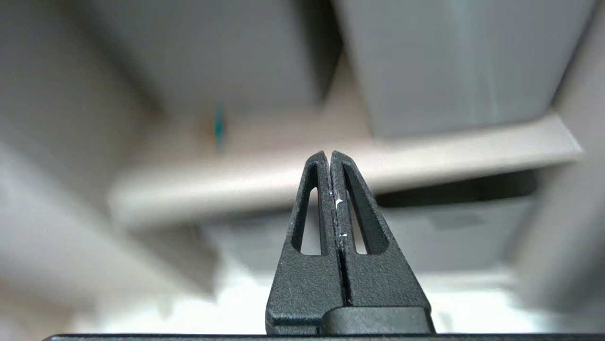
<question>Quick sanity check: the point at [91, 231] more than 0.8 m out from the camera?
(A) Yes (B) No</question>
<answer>B</answer>
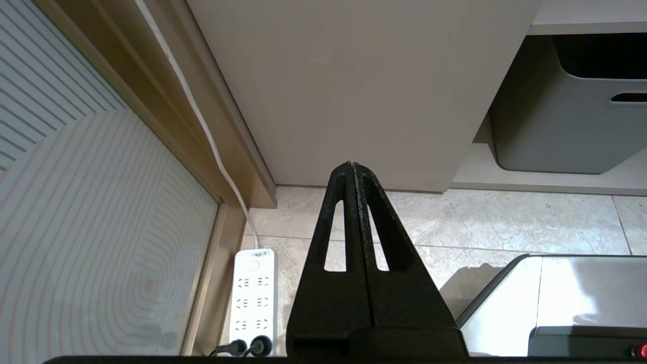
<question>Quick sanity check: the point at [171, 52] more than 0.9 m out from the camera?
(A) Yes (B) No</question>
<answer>B</answer>
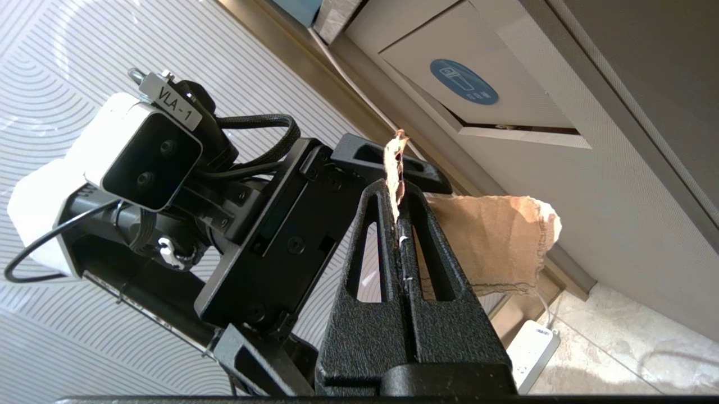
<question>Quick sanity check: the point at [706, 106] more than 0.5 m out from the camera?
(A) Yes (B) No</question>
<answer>B</answer>
